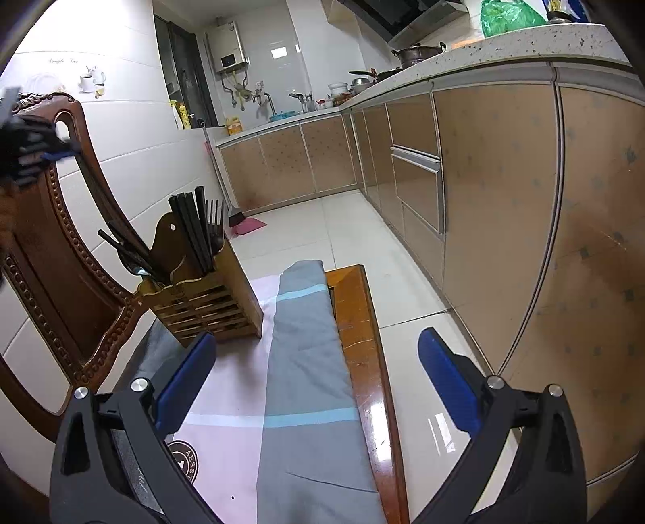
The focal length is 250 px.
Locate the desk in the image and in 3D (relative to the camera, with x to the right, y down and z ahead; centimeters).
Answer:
(355, 323), at (4.8, 8.3, 32.7)

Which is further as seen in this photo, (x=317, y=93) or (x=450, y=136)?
(x=317, y=93)

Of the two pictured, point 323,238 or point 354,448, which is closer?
point 354,448

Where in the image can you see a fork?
[216, 220]

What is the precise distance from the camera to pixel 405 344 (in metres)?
0.755

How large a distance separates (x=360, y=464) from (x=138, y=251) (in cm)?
39.6

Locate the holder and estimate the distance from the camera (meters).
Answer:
(202, 306), 0.307 meters

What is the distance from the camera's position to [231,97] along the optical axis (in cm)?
212.3

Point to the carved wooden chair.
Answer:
(61,262)

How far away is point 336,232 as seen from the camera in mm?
1588

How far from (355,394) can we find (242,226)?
1942 mm

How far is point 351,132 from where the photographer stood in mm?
1729

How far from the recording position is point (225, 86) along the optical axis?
203.8 cm

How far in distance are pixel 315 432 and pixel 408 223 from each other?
1002mm

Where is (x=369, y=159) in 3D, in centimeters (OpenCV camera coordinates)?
(31.4, -64.1, 144.9)

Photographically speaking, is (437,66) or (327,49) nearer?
(437,66)

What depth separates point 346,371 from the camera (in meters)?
0.257

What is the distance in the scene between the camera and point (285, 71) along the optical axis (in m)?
1.992

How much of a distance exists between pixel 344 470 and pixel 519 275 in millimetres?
464

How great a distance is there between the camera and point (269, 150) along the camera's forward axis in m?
2.024

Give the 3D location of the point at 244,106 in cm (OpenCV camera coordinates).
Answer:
(-79.8, -166.0, 219.6)
